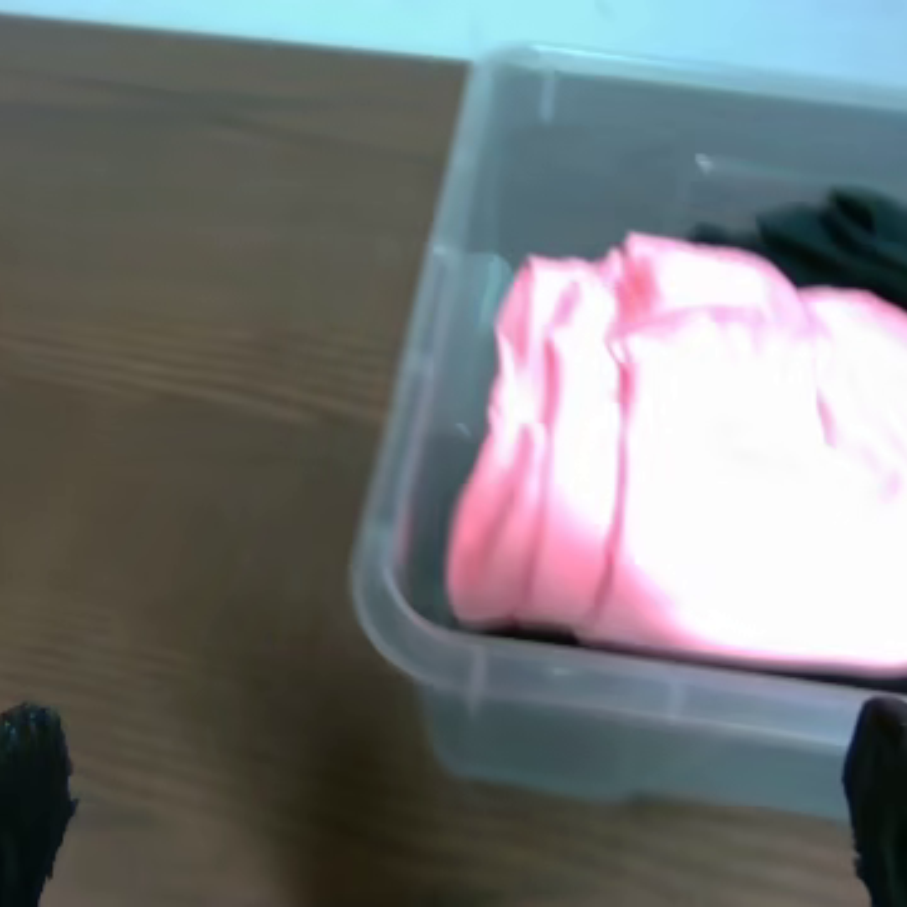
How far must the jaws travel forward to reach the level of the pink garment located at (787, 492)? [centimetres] about 12.3 cm
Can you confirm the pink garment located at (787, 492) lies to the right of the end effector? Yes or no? yes
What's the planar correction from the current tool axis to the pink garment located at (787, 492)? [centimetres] right: 9.5 cm, down: 3.4 cm
